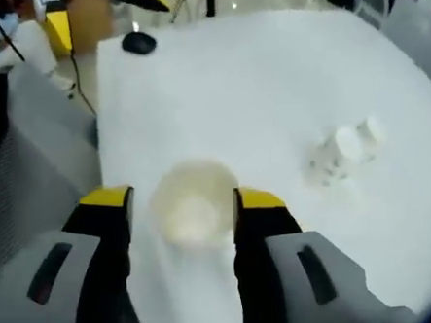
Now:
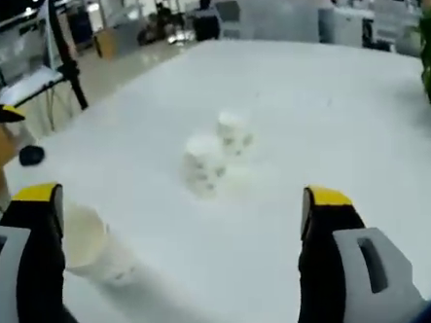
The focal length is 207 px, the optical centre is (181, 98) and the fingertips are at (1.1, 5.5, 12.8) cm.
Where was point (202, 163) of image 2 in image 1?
[341, 162]
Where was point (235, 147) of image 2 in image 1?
[363, 157]
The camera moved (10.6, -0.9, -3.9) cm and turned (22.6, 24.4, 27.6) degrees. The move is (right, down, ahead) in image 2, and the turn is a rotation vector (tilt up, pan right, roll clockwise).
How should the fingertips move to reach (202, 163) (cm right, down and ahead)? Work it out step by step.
In image 1: (341, 162)
Lens distortion: too large to triangulate
Estimated depth ≈ 25.7 cm
Right of the camera ≈ 2.8 cm
Down from the camera ≈ 8.5 cm
From the fingertips = (right, down, depth) - fingertips = (2.8, 8.5, 25.7) - (1.1, 5.5, 12.8) = (1.7, 3.0, 12.9) cm
Would the fingertips close on that exact spot? no
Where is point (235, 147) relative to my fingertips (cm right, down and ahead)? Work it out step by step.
In image 1: (363, 157)
Lens distortion: too large to triangulate
Estimated depth ≈ 30.6 cm
Right of the camera ≈ 8.5 cm
Down from the camera ≈ 7.6 cm
From the fingertips = (right, down, depth) - fingertips = (8.5, 7.6, 30.6) - (1.1, 5.5, 12.8) = (7.4, 2.1, 17.8) cm
Would the fingertips close on that exact spot? no
